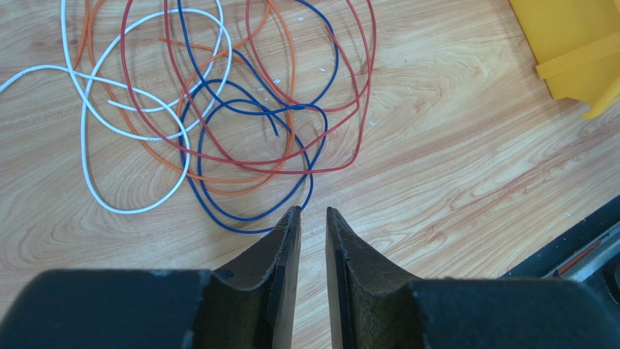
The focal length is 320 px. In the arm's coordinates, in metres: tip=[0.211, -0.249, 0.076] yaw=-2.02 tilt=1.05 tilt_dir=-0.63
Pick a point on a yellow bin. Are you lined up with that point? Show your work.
Yellow bin: pixel (571, 27)
Spot straight below the gripper: (283, 219)
Offset right in the image: about 0.237 m
Offset up in the image: about 0.165 m
Image right, in the arm's axes = (cos(yaw), sin(yaw)) = (cos(-2.02), sin(-2.02)) = (-0.434, -0.901)
Image up, in the arm's axes = (-sin(yaw), cos(yaw)) = (0.901, -0.434)
Move = offset right * image right + offset up * image up = 0.237 * (-0.434, -0.901) + 0.165 * (0.901, -0.434) = (0.046, -0.285) m
Target = tip + move = (0.211, -0.249) + (0.046, -0.285) = (0.257, -0.534) m
Distance to move = sqrt(0.046^2 + (-0.285)^2) = 0.289 m
Lined up (within 0.02 m)? 0.289 >= 0.02, so no
